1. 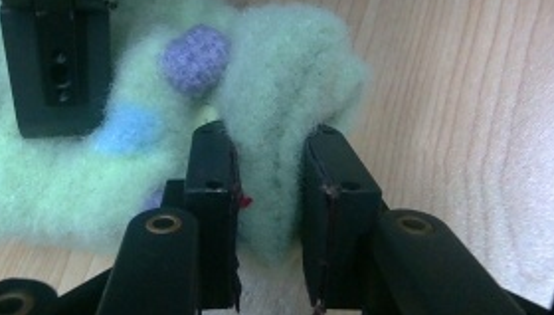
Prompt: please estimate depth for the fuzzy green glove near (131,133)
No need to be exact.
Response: About 0.10 m.

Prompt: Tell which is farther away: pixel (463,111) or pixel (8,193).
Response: Looks like pixel (463,111).

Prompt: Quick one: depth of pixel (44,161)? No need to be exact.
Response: Maybe 0.10 m.

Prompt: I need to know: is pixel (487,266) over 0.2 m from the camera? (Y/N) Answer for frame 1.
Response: N

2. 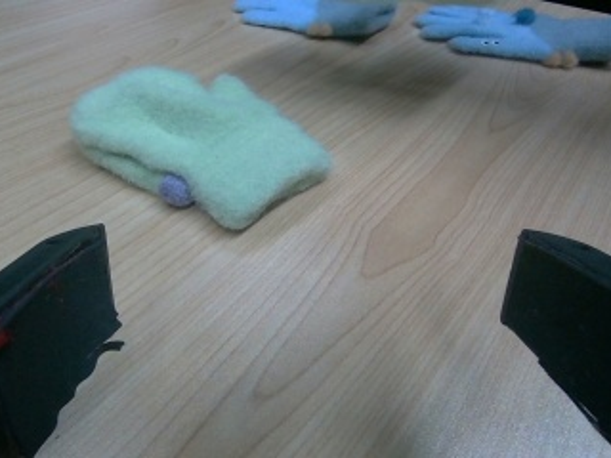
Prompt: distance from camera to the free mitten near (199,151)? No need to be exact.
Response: That's 0.17 m.

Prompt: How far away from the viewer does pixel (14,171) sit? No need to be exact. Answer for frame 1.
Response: Looks like 0.10 m.

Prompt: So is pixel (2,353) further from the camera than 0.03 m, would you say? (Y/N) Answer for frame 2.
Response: Y

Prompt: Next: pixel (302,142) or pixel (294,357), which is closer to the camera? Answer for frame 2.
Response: Pretty sure it's pixel (294,357).

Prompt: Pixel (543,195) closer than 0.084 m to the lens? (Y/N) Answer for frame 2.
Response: N

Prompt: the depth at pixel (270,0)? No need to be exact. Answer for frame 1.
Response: It's about 0.15 m away.

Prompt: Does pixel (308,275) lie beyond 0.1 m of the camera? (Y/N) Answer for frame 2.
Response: Y

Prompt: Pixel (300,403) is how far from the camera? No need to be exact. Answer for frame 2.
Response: About 0.12 m from the camera.

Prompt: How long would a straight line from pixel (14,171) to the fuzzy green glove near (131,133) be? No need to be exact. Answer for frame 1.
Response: 0.03 m or so.

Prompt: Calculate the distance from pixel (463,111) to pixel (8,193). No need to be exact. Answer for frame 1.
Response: The distance is about 0.12 m.

